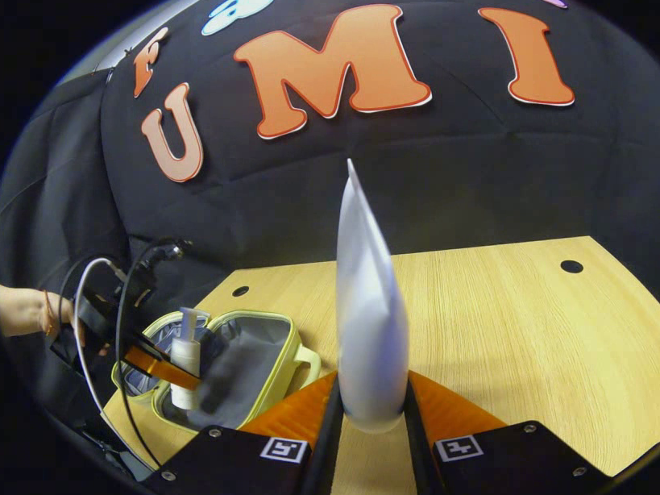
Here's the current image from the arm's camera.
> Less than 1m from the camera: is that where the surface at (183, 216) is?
yes
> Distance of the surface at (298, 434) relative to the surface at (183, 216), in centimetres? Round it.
The distance is about 83cm.
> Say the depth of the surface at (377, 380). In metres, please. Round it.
Maybe 0.09m.
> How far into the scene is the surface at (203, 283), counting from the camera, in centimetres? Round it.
Estimated at 90cm.
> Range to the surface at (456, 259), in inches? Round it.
Roughly 22in.
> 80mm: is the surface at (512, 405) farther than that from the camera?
yes
